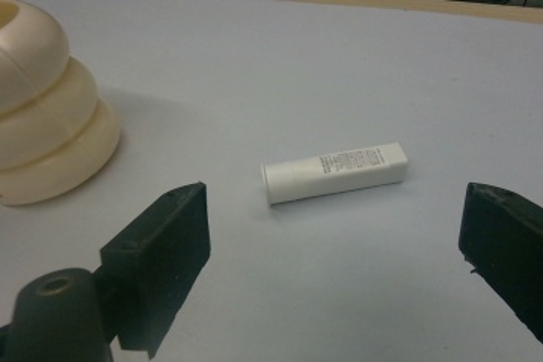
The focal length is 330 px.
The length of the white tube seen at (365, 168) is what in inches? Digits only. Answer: 3.3
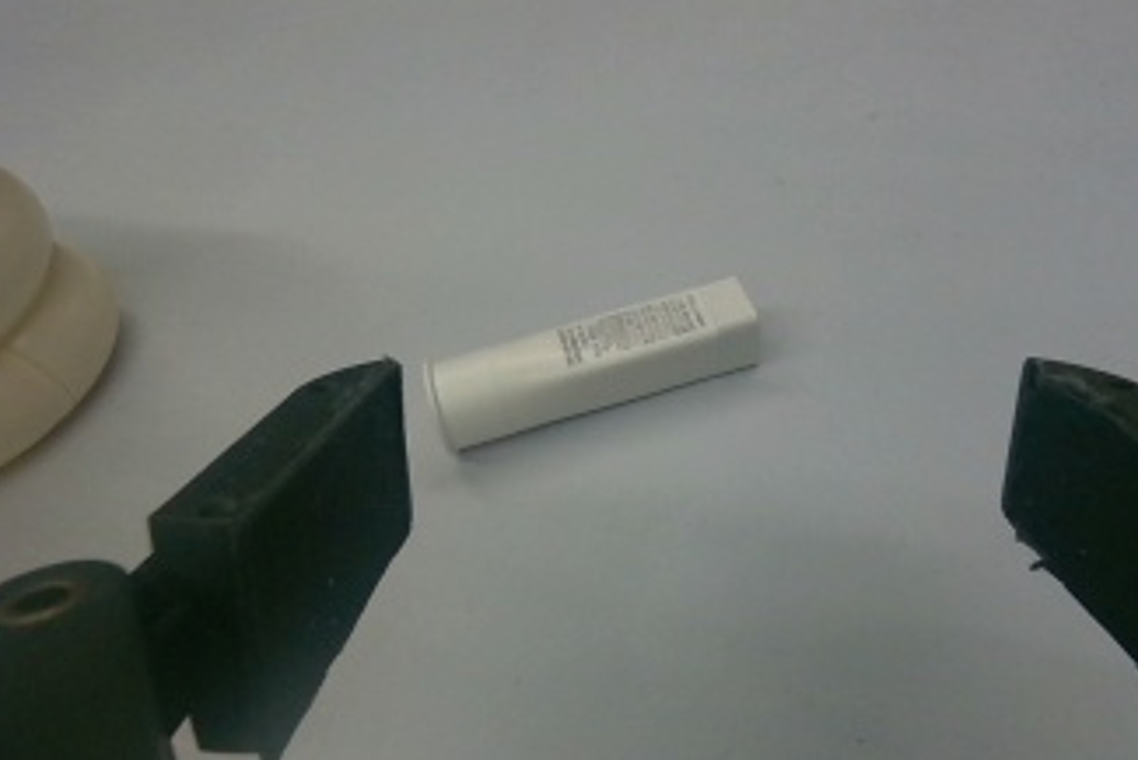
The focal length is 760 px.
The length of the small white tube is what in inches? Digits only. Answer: 3.3
